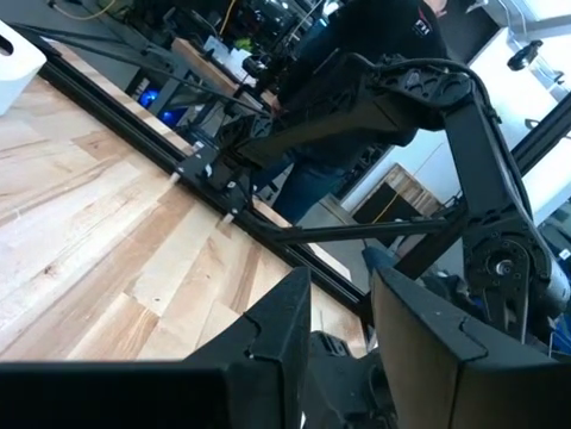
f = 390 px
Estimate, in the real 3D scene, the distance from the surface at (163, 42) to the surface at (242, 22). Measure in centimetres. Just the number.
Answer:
102.3
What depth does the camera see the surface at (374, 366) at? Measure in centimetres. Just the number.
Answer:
30.6
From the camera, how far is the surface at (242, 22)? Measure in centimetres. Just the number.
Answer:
382.8
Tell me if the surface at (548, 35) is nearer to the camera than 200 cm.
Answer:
No.
